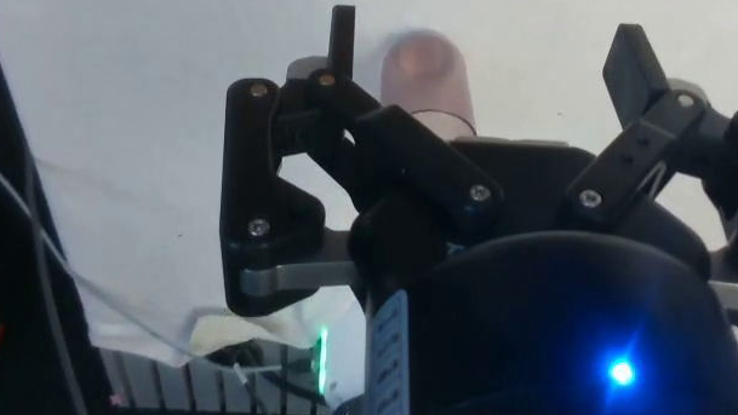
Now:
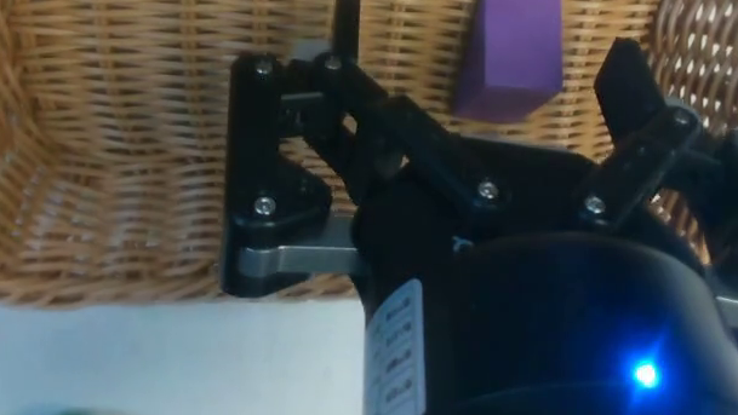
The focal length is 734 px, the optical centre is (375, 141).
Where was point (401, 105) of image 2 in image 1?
moved
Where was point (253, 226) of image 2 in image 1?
moved
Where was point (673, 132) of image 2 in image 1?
moved
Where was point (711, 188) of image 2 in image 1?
moved
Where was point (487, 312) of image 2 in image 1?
on the gripper
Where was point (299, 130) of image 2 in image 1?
moved
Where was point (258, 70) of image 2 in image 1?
moved
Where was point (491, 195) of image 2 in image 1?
moved
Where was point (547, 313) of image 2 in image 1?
on the gripper
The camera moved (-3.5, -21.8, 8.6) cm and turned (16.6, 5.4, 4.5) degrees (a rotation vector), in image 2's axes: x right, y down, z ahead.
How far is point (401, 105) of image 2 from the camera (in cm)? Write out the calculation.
In image 1: it moved, so can't triangulate
Depth ~ 16.0 cm
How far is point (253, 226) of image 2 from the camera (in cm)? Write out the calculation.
In image 1: it moved, so can't triangulate
Depth ~ 14.4 cm
